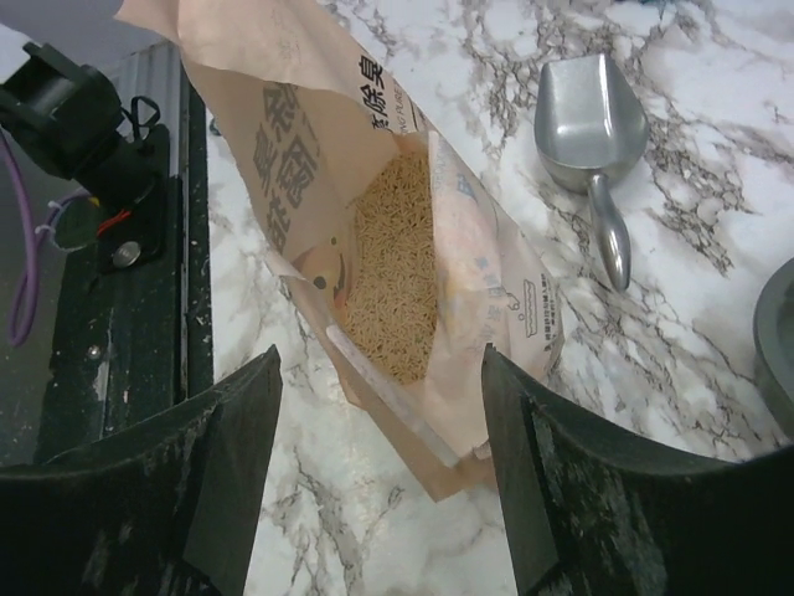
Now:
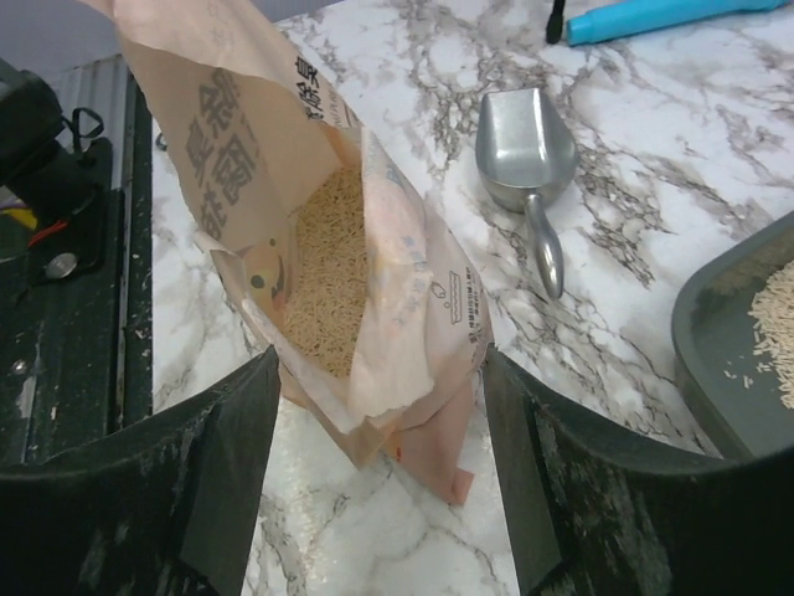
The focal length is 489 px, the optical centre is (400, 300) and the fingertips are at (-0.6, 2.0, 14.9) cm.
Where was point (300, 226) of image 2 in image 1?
[359, 217]
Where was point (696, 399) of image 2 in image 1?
[778, 401]
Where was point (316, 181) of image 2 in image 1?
[375, 171]
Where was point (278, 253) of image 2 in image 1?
[339, 252]
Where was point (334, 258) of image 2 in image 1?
[394, 252]
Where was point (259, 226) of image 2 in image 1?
[321, 226]
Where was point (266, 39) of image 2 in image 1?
[329, 39]
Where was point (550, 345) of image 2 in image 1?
[613, 338]
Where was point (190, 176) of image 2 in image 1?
[257, 187]
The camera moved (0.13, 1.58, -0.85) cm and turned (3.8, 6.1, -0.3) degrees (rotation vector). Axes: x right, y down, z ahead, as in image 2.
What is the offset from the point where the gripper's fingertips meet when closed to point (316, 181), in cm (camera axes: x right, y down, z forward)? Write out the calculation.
Same point in image 1: (375, 171)
Lens distortion: small
With the camera's turn undone = (375, 171) rotated by (-3.8, -6.1, 0.3) degrees = (324, 204)
Disparity in y = 204 - 181 = 23 px
Pixels from centre = 204 - 300 = -96 px
Depth = (focal length * move down - pixels from centre * move ahead) / disparity = (489 * 1.58 - (-96) * (-0.85)) / 23 = (772.62 - 81.6) / 23 = 691.02 / 23 = 30.0 cm
Right of the camera = (x - centre x) * depth / focal length = (316 - 400) * 30.0 / 489 = -5.2 cm
Down from the camera = (y - centre y) * depth / focal length = (181 - 300) * 30.0 / 489 = -7.3 cm
Offset = (right, down, depth) - fingertips = (-5.2, -7.3, 30.0) - (-0.6, 2.0, 14.9) = (-4.6, -9.3, 15.1) cm
Would the fingertips close on that exact spot? no
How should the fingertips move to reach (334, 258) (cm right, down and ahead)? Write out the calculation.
Same point in image 1: (394, 252)
Lens distortion: small
With the camera's turn undone = (394, 252) rotated by (-3.8, -6.1, 0.3) degrees = (342, 284)
Disparity in y = 284 - 258 = 26 px
Pixels from centre = 284 - 300 = -16 px
Depth = (focal length * move down - pixels from centre * move ahead) / disparity = (489 * 1.58 - (-16) * (-0.85)) / 26 = (772.62 - 13.6) / 26 = 759.02 / 26 = 29.2 cm
Right of the camera = (x - centre x) * depth / focal length = (334 - 400) * 29.2 / 489 = -3.9 cm
Down from the camera = (y - centre y) * depth / focal length = (258 - 300) * 29.2 / 489 = -2.5 cm
Offset = (right, down, depth) - fingertips = (-3.9, -2.5, 29.2) - (-0.6, 2.0, 14.9) = (-3.3, -4.5, 14.3) cm
Would the fingertips close on that exact spot? no
